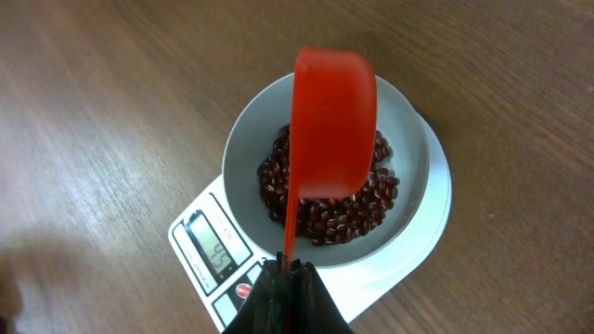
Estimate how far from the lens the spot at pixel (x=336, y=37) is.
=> The z-distance from the camera to the spot at pixel (x=336, y=37) is 29.2 centimeters.
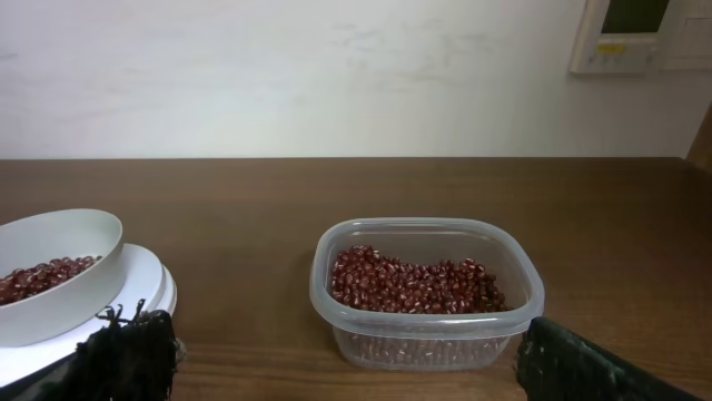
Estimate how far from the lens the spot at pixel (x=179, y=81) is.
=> The z-distance from the camera to the spot at pixel (x=179, y=81) is 57.0 centimeters.
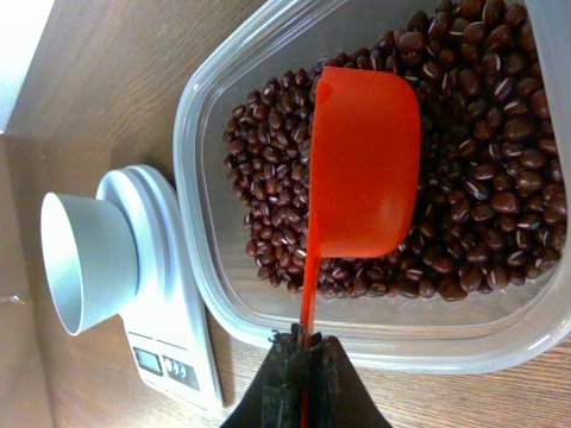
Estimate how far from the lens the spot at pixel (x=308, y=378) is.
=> The z-distance from the camera to the spot at pixel (x=308, y=378) is 7.8 centimeters.
